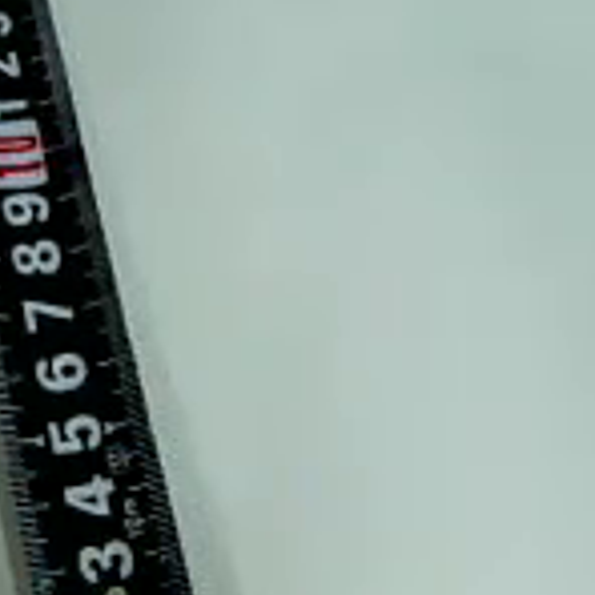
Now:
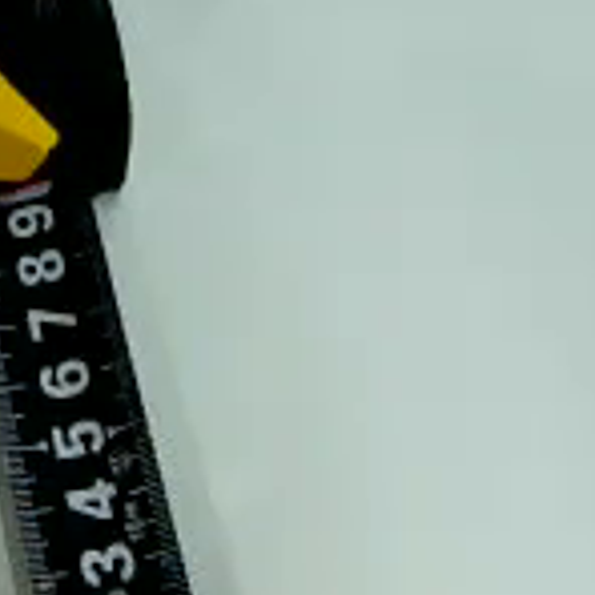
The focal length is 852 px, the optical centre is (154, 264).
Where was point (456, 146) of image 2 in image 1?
out of view
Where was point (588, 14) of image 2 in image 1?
out of view
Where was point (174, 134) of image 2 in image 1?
out of view
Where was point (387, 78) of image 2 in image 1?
out of view
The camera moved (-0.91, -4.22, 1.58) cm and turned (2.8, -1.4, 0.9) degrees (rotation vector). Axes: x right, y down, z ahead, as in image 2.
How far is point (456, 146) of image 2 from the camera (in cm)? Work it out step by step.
Same point in image 1: out of view, so can't triangulate
Depth by eye ≈ 16.2 cm
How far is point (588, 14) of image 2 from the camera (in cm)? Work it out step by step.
Same point in image 1: out of view, so can't triangulate
Depth by eye ≈ 17.2 cm
